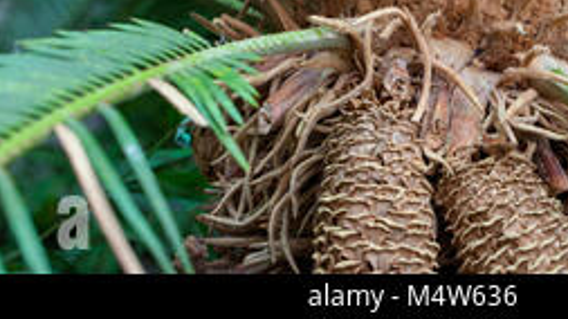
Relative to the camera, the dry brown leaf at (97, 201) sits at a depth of 937 mm.
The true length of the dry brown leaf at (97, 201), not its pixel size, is 105 mm.
